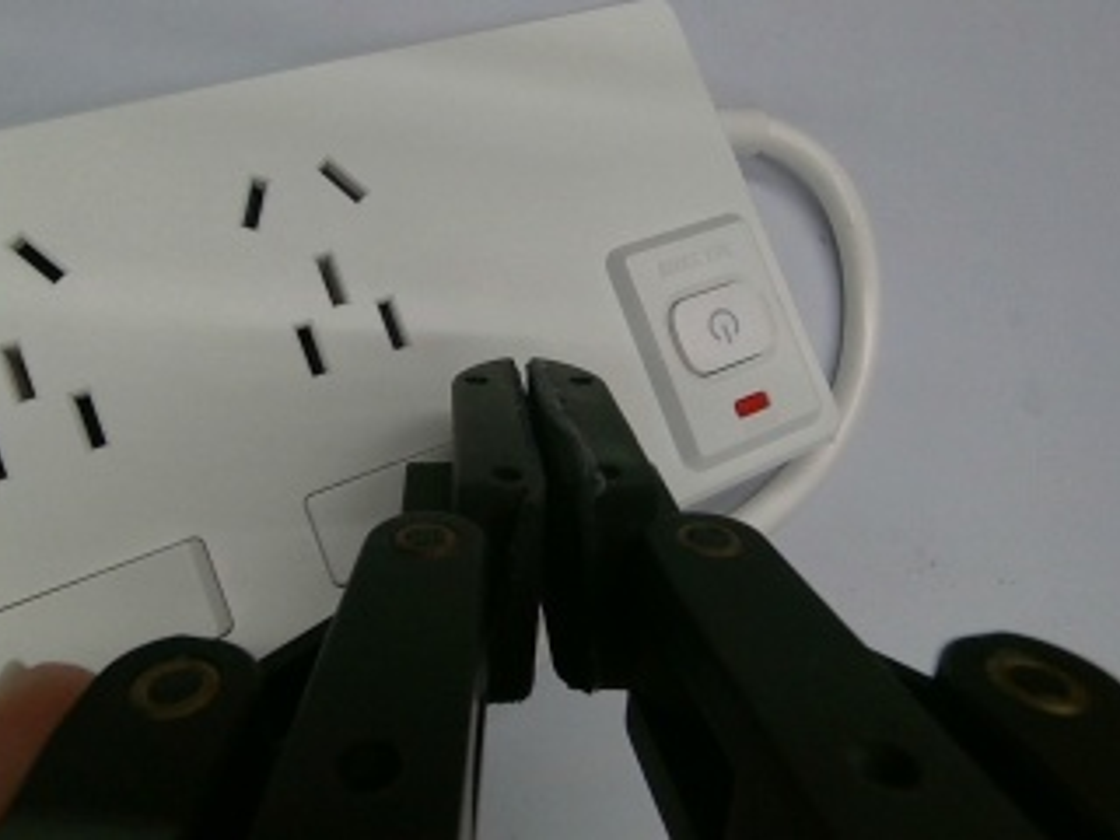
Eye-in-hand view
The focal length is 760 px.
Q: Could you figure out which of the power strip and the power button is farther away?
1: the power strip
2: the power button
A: 2: the power button
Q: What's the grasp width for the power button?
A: 1.2 cm
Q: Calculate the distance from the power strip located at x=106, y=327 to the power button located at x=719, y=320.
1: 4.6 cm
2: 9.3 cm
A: 2: 9.3 cm
